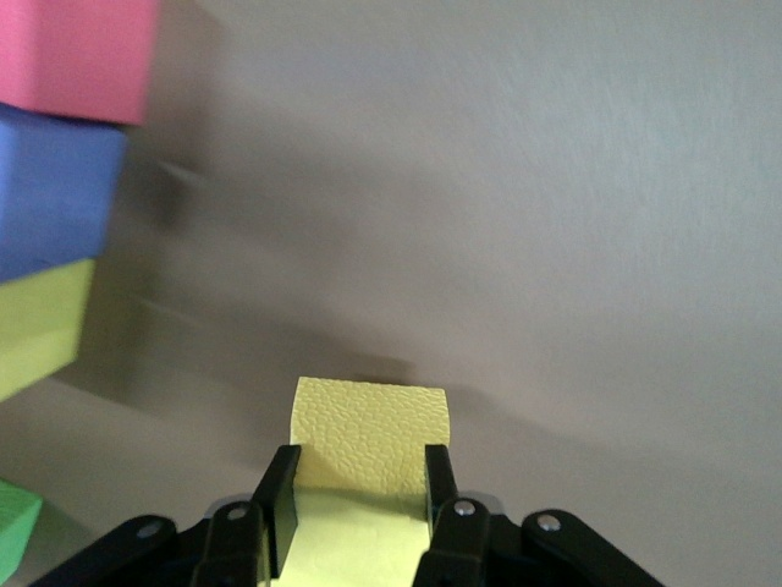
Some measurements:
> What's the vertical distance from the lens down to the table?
The camera is at 0.206 metres.
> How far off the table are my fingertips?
I'd estimate 0.067 metres.
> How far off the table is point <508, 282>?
Its height is 0.000 metres.
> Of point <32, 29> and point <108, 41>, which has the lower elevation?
It's point <108, 41>.
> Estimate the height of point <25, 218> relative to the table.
Its height is 0.042 metres.
